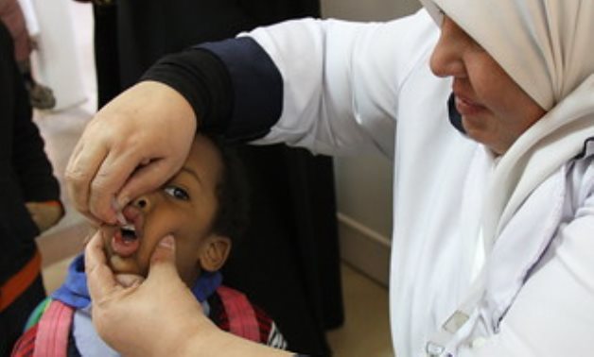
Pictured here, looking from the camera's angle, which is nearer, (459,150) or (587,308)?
(587,308)

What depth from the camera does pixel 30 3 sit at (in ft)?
8.20

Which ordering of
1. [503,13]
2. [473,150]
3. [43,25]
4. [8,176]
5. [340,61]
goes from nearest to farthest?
[503,13]
[473,150]
[340,61]
[8,176]
[43,25]

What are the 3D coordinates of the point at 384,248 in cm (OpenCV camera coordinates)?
(26, 21, 202)

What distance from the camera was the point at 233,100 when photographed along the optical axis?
34.4 inches

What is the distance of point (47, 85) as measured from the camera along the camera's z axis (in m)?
2.78

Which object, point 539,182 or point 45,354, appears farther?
point 45,354

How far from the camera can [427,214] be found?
777 mm

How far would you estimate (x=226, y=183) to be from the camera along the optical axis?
37.2 inches

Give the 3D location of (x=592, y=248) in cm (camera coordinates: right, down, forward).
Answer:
(21, 5, 49)

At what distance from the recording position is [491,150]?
678 mm

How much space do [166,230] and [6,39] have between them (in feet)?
2.68

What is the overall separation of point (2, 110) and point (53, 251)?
100 centimetres

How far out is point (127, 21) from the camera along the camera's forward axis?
127 cm

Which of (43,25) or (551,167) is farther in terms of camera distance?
(43,25)

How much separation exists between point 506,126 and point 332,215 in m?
1.16

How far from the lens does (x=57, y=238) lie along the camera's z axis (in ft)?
7.57

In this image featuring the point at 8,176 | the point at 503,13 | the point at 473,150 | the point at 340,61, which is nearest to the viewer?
the point at 503,13

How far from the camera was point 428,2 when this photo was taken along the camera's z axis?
2.12ft

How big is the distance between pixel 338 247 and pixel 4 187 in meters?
0.86

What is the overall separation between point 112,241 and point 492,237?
45cm

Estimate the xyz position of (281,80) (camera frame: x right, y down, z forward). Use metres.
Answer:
(-0.02, -0.13, 0.91)

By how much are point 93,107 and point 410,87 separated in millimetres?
2078
